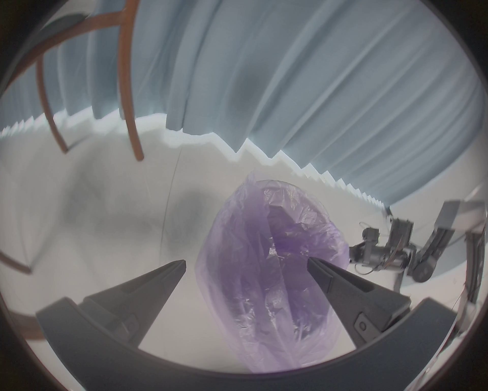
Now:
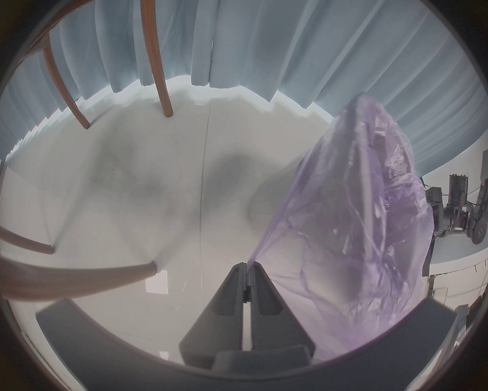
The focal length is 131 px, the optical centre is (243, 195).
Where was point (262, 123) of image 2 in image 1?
[227, 173]
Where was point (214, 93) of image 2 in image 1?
[186, 138]
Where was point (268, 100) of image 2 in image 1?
[236, 150]
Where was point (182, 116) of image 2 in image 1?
[153, 158]
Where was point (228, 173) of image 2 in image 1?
[187, 225]
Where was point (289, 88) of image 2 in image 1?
[258, 138]
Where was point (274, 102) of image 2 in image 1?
[243, 149]
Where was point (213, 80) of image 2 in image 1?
[186, 126]
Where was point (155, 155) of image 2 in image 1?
[123, 200]
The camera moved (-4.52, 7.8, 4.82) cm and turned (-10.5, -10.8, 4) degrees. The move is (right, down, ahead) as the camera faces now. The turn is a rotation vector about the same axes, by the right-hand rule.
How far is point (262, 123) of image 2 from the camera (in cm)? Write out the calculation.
Same point in image 1: (227, 173)
Lens distortion: too large to triangulate
Depth by eye ≈ 39.9 cm
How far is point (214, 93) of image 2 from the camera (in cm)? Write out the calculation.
Same point in image 1: (186, 138)
Lens distortion: too large to triangulate
Depth by eye ≈ 40.0 cm
